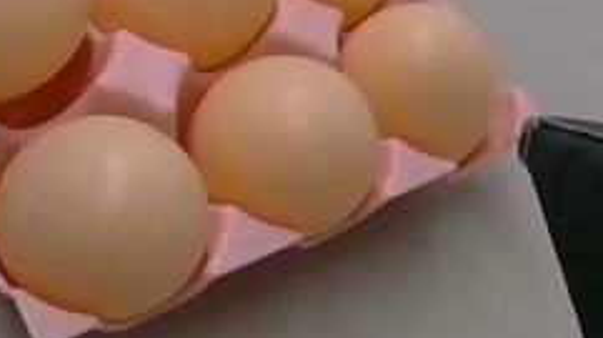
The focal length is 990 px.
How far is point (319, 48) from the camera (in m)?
0.235
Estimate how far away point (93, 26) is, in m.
0.229
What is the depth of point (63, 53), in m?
0.209
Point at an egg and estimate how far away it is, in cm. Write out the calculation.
Pixel: (103, 221)
Edge pixels: (9, 170), (199, 265)
Size in pixels = √((199 - 9)² + (265 - 170)²) = 212 px
Real size ≈ 4.0 cm
Distance from the camera = focal length · real size / size in pixels = 990 · 4.0 / 212 = 18.7 cm
